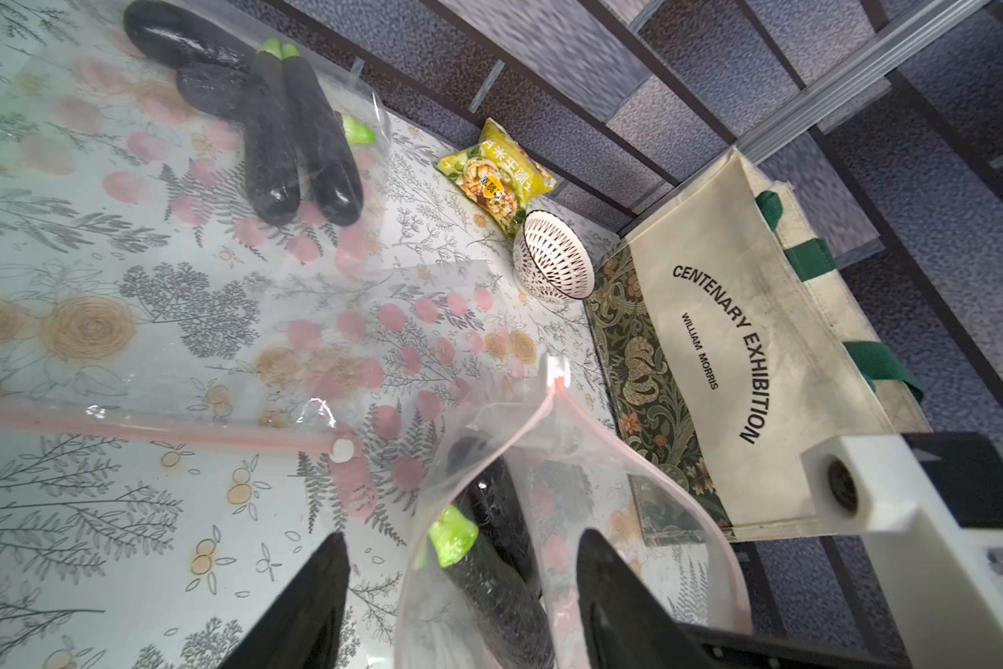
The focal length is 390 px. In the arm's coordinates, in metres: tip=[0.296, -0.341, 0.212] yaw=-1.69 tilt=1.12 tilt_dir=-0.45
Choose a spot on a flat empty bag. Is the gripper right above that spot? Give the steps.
Flat empty bag: at (139, 373)
Spot straight below the gripper: (277, 566)
Offset right in the image ≈ -0.100 m
Offset up in the image ≈ 0.093 m
Image right, in the arm's axes = (cos(yaw), sin(yaw)) = (cos(-1.69), sin(-1.69)) = (-0.119, -0.993)
Image up, in the arm's axes = (-sin(yaw), cos(yaw)) = (0.993, -0.119)
Move = offset right * image right + offset up * image up = -0.100 * (-0.119, -0.993) + 0.093 * (0.993, -0.119) = (0.104, 0.088) m
New position = tip + move = (0.296, -0.341) + (0.104, 0.088) = (0.400, -0.253) m
Distance to move = sqrt(0.104^2 + 0.088^2) = 0.136 m
Lined up (within 0.02 m)? 0.136 >= 0.02, so no
